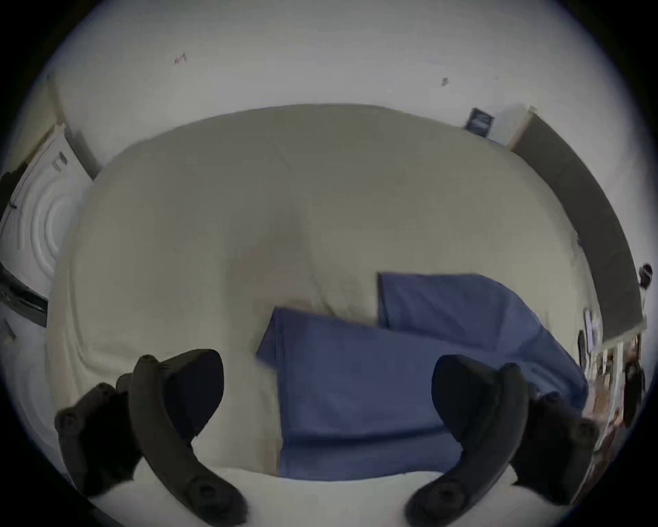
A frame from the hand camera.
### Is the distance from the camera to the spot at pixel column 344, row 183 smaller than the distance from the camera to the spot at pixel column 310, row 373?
No.

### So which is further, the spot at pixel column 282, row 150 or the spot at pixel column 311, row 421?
The spot at pixel column 282, row 150.

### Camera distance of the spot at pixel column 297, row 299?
8.2 inches.

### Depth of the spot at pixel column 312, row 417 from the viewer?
6.2 inches.

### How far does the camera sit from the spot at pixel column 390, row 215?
11.0 inches.

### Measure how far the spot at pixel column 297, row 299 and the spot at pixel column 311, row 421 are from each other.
5.3 inches.

